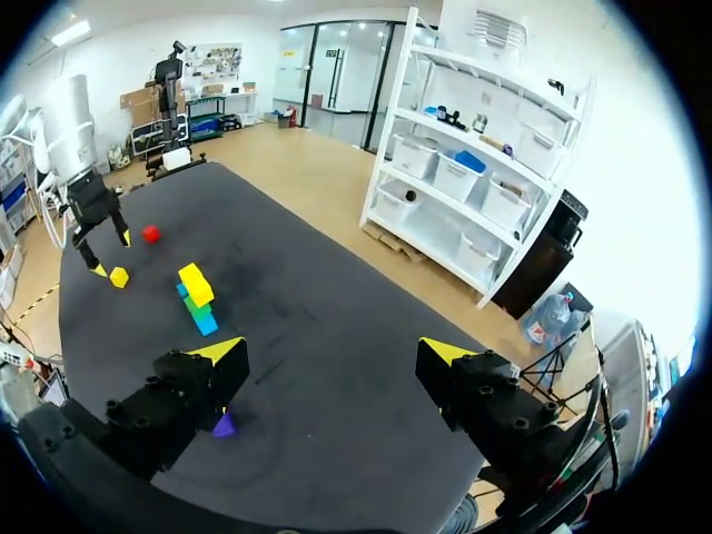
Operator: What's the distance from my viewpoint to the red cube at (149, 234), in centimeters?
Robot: 42.0
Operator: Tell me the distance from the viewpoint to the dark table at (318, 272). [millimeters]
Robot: 471
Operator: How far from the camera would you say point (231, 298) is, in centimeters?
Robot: 38.8
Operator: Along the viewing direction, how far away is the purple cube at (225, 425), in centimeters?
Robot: 21.3
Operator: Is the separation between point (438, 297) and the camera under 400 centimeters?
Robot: yes
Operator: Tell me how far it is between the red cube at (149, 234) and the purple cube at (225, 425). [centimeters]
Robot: 45.9
